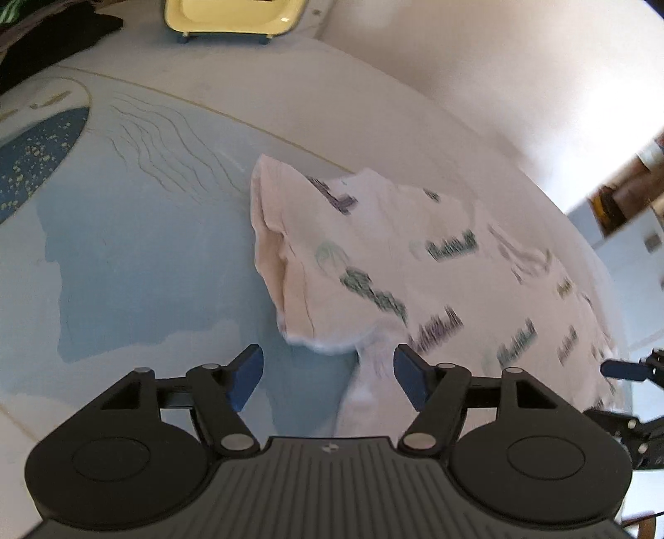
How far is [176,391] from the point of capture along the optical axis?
8.0cm

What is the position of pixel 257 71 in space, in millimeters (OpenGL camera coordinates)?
(-87, 240, -311)

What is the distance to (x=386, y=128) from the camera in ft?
1.110

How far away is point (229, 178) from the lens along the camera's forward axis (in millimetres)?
226

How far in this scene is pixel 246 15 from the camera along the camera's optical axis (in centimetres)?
29.3

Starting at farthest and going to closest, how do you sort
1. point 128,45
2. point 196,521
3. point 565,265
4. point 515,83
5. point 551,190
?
point 551,190 → point 515,83 → point 565,265 → point 128,45 → point 196,521

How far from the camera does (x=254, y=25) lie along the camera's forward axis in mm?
312

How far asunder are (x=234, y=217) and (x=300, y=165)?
8.2cm

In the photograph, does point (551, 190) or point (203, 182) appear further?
point (551, 190)

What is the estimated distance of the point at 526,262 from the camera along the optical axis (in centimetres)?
32.2

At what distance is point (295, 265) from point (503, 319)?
0.212 metres

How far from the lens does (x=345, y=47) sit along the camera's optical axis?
85.9cm

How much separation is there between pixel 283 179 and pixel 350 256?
84mm

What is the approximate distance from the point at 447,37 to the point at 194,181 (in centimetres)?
97.8

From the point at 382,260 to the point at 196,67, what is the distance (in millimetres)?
305

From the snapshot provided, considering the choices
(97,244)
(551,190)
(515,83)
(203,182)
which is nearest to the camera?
(97,244)

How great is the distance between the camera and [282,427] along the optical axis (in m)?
0.164

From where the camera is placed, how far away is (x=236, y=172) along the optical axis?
0.231 meters

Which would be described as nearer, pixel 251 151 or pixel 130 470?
pixel 130 470

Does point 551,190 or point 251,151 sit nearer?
point 251,151

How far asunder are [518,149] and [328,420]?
3.910 feet

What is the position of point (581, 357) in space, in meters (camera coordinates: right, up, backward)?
(0.342, -0.117, -0.304)

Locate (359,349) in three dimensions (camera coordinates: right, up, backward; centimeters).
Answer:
(1.9, -5.1, -19.7)
